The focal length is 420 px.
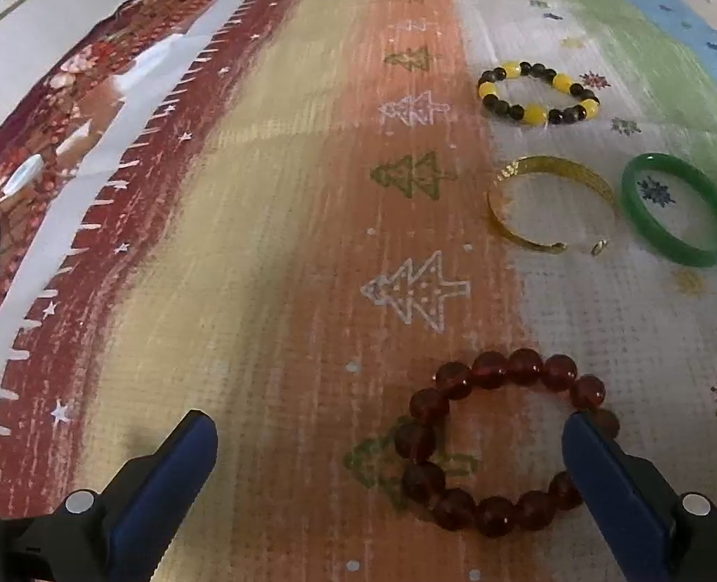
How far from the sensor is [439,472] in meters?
0.124

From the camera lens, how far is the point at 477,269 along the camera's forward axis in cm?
17.1

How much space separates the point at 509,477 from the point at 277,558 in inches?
3.19

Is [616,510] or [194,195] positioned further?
[194,195]

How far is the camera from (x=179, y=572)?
115 millimetres

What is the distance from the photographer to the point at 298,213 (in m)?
0.206

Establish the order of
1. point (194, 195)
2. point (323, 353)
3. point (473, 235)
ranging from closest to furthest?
point (323, 353) < point (473, 235) < point (194, 195)

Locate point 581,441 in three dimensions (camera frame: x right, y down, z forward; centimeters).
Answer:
(5.6, 3.8, 9.1)

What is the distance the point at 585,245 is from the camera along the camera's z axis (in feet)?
0.557

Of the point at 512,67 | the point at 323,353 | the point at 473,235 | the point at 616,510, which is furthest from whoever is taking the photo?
the point at 512,67

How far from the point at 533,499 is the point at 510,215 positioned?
0.125 metres

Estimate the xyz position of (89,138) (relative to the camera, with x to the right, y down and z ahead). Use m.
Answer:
(-0.246, -0.137, 0.309)

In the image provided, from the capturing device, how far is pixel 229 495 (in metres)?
0.131

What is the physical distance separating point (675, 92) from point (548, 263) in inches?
8.69

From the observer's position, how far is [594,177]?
0.191 meters

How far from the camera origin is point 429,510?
0.120m

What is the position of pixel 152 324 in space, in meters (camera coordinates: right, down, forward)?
(-0.096, 0.015, 0.180)

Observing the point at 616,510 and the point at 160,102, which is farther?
the point at 160,102

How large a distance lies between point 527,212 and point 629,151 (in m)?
0.091

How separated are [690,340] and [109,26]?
0.844m

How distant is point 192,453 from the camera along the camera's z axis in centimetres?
9.7

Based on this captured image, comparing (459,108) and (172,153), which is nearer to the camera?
(459,108)

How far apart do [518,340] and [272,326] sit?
0.318 feet
